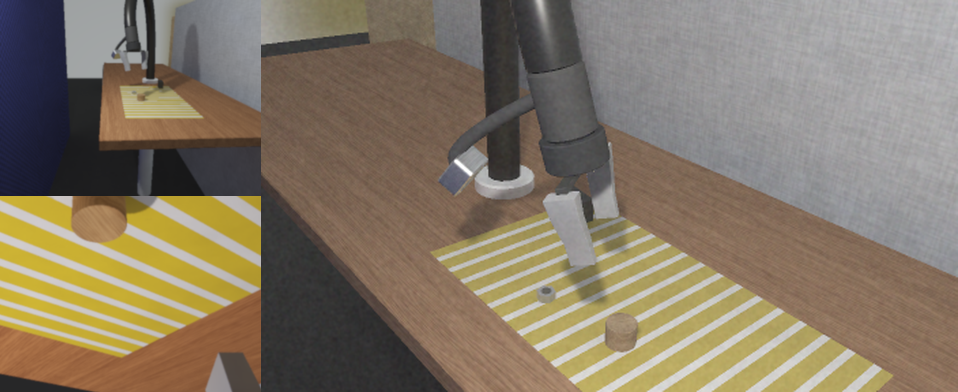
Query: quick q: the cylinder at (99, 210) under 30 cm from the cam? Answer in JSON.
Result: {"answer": true}
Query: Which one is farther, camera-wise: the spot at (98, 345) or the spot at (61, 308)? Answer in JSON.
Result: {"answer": "spot at (98, 345)"}
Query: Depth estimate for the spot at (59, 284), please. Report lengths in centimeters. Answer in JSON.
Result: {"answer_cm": 30.1}
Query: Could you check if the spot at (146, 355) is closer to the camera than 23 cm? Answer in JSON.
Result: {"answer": false}
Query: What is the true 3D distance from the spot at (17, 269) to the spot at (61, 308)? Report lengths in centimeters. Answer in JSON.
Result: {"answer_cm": 7.4}
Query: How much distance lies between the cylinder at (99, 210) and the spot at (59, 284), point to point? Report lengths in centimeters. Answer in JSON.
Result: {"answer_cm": 12.4}
